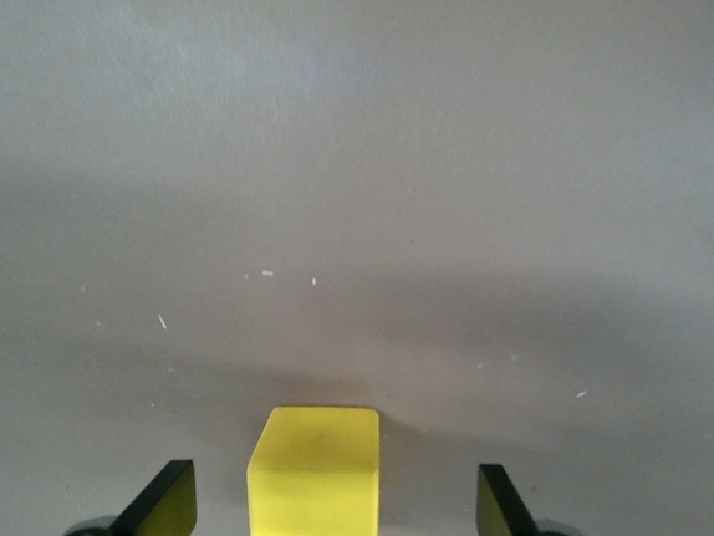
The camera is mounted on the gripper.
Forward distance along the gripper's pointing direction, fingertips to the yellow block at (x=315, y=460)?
17 millimetres in the pointing direction.
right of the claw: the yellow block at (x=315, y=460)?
no
